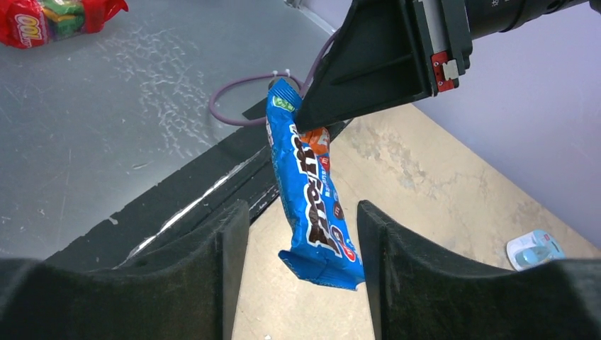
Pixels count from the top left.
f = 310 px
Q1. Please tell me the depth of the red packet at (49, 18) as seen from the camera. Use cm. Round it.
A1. 39 centimetres

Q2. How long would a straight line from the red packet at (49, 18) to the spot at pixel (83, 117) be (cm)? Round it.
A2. 14 centimetres

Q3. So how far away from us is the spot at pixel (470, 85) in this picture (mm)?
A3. 639 millimetres

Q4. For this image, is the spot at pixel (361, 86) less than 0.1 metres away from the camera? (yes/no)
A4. no

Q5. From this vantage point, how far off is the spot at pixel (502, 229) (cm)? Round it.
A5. 57 centimetres

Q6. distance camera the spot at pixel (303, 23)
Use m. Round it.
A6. 0.71 metres

